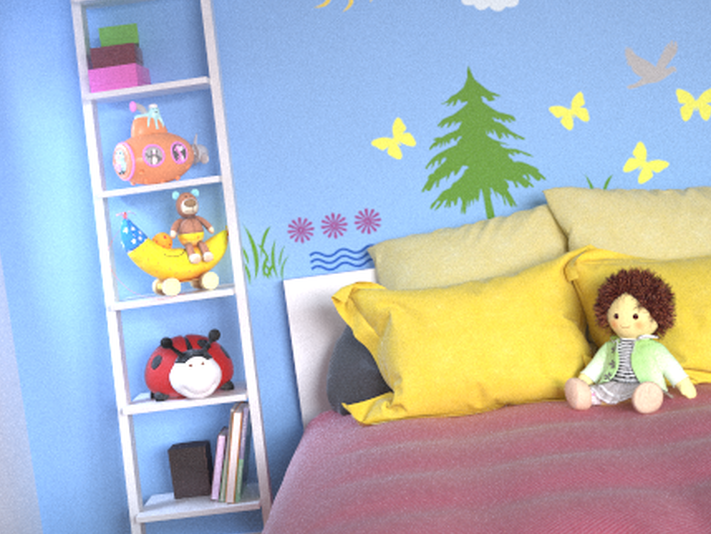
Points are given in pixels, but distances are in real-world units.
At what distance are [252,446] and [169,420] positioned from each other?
0.26 m

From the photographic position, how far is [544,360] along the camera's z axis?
353 centimetres

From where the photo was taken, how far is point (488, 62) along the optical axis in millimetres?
4182

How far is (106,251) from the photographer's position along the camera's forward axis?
4024 millimetres

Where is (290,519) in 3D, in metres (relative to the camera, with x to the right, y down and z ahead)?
(-0.13, 0.49, 2.83)

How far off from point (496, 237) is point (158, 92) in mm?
1014

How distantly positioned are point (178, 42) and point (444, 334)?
1.26 meters

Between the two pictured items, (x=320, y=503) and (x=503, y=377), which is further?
(x=503, y=377)

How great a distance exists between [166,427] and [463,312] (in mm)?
1132

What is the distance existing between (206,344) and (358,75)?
891mm

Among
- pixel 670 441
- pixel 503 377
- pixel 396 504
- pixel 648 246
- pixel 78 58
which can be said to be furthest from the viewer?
pixel 78 58

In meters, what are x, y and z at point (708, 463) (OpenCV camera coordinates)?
(0.64, 0.36, 2.69)

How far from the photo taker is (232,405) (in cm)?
427

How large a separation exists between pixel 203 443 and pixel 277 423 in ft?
0.84

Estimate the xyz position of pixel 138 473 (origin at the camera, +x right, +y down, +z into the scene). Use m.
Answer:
(-0.60, 0.57, 4.02)

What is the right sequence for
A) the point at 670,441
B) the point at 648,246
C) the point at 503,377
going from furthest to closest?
the point at 648,246, the point at 503,377, the point at 670,441

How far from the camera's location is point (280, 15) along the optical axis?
13.8ft

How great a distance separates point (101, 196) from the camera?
3.97 metres

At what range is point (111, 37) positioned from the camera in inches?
158

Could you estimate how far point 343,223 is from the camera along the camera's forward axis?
423 cm

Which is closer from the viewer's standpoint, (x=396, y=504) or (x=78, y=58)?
(x=396, y=504)

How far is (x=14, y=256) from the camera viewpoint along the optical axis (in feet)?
14.0

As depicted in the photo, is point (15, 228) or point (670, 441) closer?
point (670, 441)
